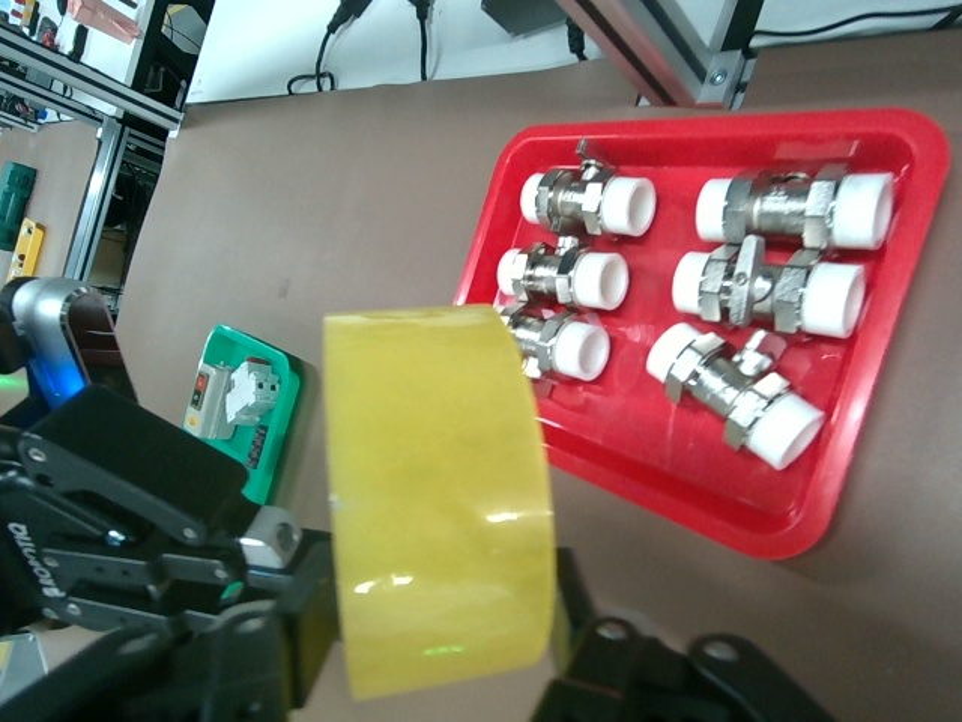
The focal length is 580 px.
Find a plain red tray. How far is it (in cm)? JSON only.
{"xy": [617, 432], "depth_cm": 42.4}
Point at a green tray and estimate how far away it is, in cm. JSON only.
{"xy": [229, 345], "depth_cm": 85.5}
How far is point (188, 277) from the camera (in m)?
1.04
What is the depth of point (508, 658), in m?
0.12
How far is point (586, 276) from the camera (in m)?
0.42
